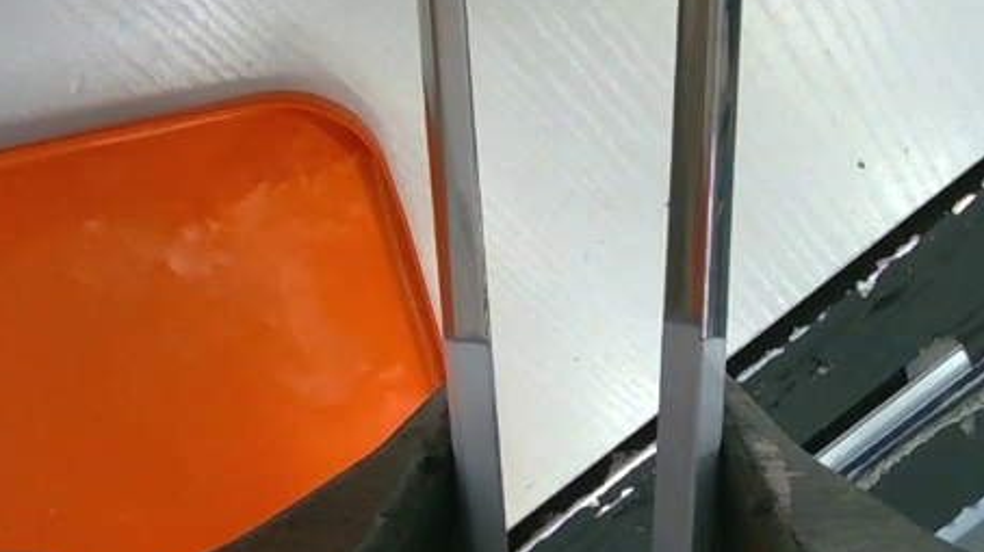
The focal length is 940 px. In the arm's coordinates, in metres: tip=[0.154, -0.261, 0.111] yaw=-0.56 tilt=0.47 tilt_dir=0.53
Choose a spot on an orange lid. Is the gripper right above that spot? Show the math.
Orange lid: pixel (48, 351)
Where the gripper would land: (589, 386)
Error right in the image ≈ -0.115 m
Error up in the image ≈ -0.038 m (measured parallel to the ground, though from here the point appears above the landing spot)
Image right, in the arm's axes = (cos(yaw), sin(yaw)) = (cos(-0.56), sin(-0.56)) = (0.847, -0.531)
Image up, in the arm's axes = (-sin(yaw), cos(yaw)) = (0.531, 0.847)
Move = error right × image right + error up × image up = -0.115 × (0.847, -0.531) + (-0.038) × (0.531, 0.847) = (-0.118, 0.029) m
Target = tip + move = (0.154, -0.261) + (-0.118, 0.029) = (0.036, -0.232) m
Distance to move = √((-0.118)² + 0.029²) = 0.122 m
Lined up (within 0.02 m)? 0.122 ≥ 0.02, so no
